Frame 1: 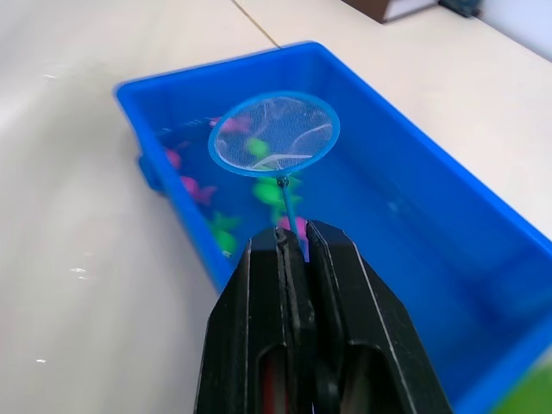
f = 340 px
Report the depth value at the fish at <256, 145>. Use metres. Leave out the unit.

0.190

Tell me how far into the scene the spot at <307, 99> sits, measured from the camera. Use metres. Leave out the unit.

0.197

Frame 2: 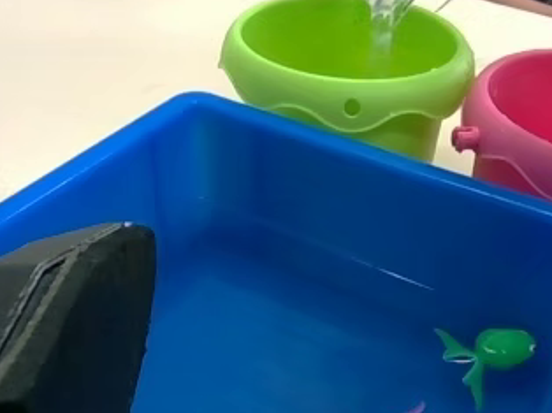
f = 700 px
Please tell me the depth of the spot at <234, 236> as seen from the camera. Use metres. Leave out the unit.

0.338

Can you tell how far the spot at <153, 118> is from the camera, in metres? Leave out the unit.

0.305

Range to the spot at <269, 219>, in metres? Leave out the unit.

0.323

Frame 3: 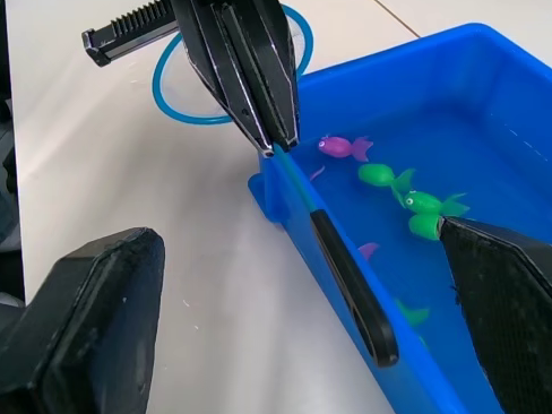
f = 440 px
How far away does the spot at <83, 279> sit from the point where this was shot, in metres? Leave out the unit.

0.067

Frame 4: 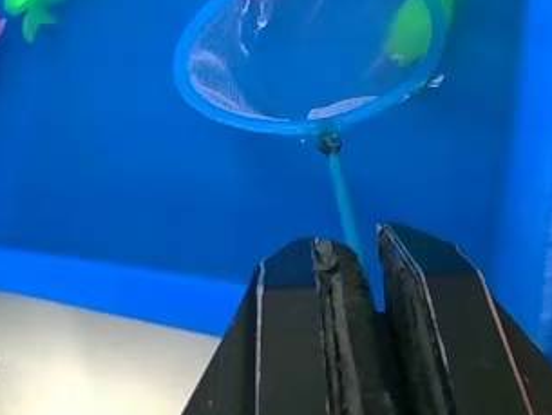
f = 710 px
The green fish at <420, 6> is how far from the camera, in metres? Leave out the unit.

0.175

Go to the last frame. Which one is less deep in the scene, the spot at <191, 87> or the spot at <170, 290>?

spot at <170, 290>

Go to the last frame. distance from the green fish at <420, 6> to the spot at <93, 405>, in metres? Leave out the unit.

0.158

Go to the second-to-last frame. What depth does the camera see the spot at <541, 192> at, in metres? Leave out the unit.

0.279

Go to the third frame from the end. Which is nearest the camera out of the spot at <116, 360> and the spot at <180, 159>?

spot at <116, 360>

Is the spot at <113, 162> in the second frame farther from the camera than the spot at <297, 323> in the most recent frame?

Yes.

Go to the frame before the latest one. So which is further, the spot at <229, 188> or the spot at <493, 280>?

spot at <229, 188>

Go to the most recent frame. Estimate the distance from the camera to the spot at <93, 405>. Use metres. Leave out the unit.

0.230

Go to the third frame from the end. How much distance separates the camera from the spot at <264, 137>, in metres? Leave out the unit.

0.309

